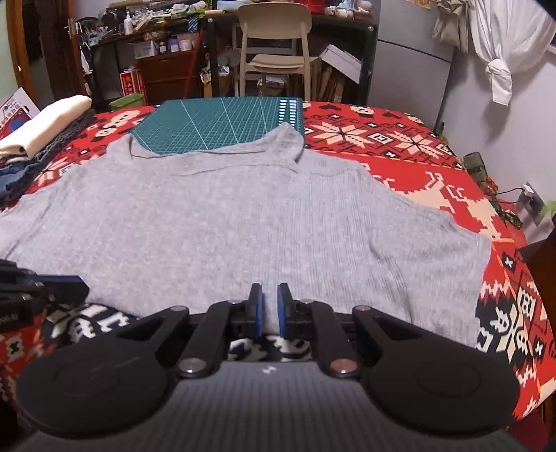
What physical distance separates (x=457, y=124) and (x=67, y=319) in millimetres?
1822

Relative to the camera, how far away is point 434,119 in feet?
4.358

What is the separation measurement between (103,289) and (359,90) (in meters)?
1.639

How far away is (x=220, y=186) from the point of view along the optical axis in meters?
0.248

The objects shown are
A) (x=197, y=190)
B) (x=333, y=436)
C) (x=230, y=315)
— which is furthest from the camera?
(x=197, y=190)

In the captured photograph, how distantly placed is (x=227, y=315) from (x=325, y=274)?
0.374 feet

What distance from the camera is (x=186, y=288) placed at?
17.7 centimetres

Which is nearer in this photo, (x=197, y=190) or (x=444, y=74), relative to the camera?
(x=197, y=190)

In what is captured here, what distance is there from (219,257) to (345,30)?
164.6cm

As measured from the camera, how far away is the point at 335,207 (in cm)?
23.5

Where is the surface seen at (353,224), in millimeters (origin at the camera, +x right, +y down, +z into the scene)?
(75, -2, 220)

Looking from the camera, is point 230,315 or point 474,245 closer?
point 230,315

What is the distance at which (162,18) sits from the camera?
1.206 metres

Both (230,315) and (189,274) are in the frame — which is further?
(189,274)

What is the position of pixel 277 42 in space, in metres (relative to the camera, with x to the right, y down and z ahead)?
(0.067, -1.294, 1.472)

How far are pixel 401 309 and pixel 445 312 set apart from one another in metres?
0.038

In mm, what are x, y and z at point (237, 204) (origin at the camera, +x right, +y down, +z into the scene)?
(-28, -21, 234)

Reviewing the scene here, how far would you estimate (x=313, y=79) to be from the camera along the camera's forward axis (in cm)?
130.5

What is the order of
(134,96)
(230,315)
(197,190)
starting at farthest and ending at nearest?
(134,96), (197,190), (230,315)

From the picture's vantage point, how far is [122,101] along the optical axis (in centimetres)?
146.0

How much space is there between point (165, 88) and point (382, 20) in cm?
150.9

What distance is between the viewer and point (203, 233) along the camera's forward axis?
0.213m

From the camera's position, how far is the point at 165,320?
0.076 meters
